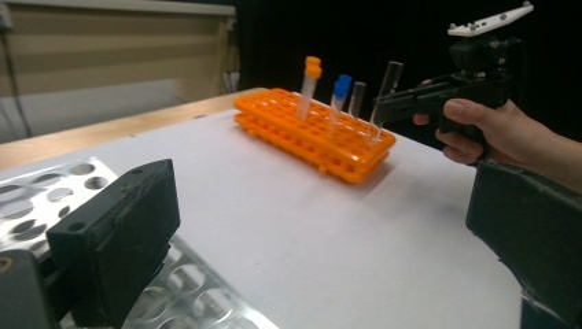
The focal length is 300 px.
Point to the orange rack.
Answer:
(302, 129)

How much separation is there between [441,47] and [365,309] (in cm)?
96.2

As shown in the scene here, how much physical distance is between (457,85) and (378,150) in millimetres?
126

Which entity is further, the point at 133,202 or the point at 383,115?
the point at 383,115

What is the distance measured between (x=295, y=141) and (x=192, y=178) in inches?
6.32

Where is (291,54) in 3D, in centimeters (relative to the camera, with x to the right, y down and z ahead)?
(0.4, -53.1, 143.0)

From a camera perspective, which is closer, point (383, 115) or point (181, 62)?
point (383, 115)

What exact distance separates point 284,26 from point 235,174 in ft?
3.939

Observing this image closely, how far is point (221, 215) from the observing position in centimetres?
32.4

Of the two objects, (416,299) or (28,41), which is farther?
(28,41)

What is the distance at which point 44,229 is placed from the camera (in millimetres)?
184

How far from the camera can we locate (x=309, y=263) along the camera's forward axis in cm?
28.9

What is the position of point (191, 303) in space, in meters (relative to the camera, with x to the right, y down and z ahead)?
(-0.053, 0.075, 0.160)

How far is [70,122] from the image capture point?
1.729m

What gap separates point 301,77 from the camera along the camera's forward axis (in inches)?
56.74

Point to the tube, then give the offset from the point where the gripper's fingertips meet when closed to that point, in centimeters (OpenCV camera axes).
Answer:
[389, 82], offset (11.2, -10.4, 25.8)

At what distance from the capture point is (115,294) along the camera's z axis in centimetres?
6.4

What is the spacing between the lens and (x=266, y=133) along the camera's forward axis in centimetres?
46.4

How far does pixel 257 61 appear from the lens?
1.509 meters
